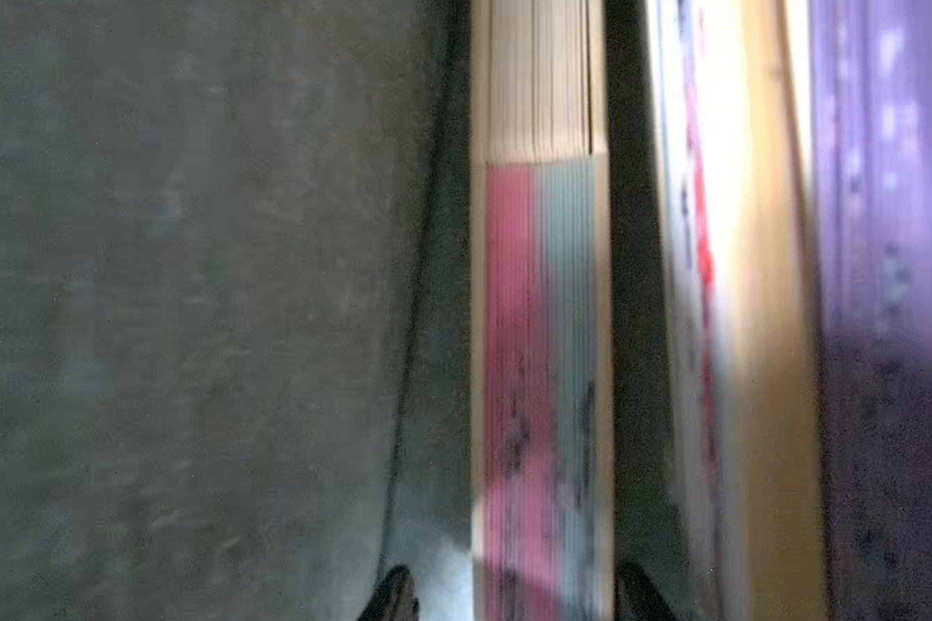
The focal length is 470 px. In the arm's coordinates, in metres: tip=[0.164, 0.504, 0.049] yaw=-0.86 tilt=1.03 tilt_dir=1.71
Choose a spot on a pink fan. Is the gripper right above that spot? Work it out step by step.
Pink fan: at (539, 353)
Spot straight below the gripper: (502, 579)
Offset right in the image ≈ 0.007 m
Offset up in the image ≈ 0.043 m
Image right, in the arm's axes = (cos(yaw), sin(yaw)) = (cos(-0.86), sin(-0.86)) = (0.652, -0.758)
Image up, in the arm's axes = (-sin(yaw), cos(yaw)) = (0.758, 0.652)
Move = offset right × image right + offset up × image up = 0.007 × (0.652, -0.758) + 0.043 × (0.758, 0.652) = (0.037, 0.023) m
Target = tip + move = (0.164, 0.504) + (0.037, 0.023) = (0.201, 0.527) m
Distance to move = √(0.037² + 0.023²) = 0.044 m
Lined up (within 0.02 m)? 0.044 ≥ 0.02, so no
